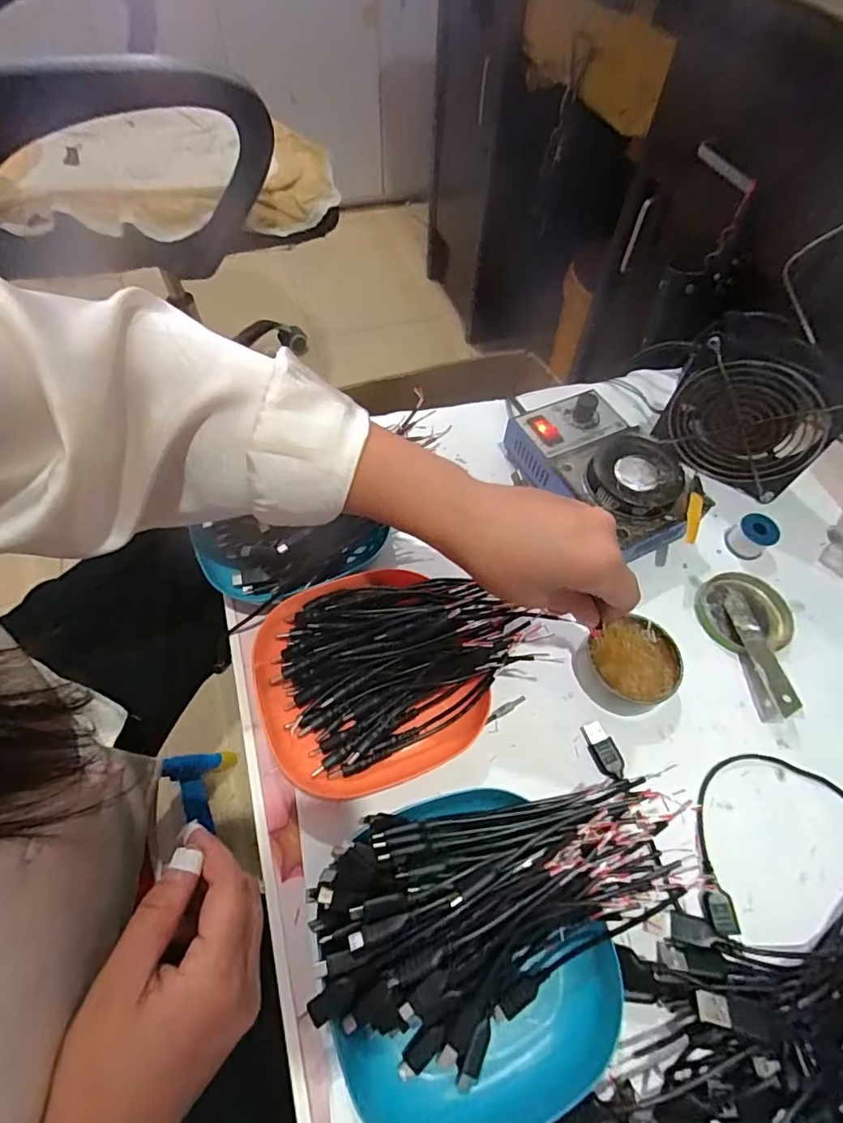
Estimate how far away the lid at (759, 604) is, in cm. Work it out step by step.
Edges: (694, 612), (791, 612)
Real size: about 7.5 cm
Size in pixels = 791 - 694 = 97 px
Focal length: about 530 px
Distance from the camera = focal length * real size / size in pixels = 530 * 7.5 / 97 = 41.0 cm
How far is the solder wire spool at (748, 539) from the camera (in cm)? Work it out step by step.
Edges: (731, 553), (772, 519)
Real size: about 4.3 cm
Size in pixels = sqrt((772 - 731)^2 + (553 - 519)^2) = 53 px
Distance from the camera = focal length * real size / size in pixels = 530 * 4.3 / 53 = 43.0 cm
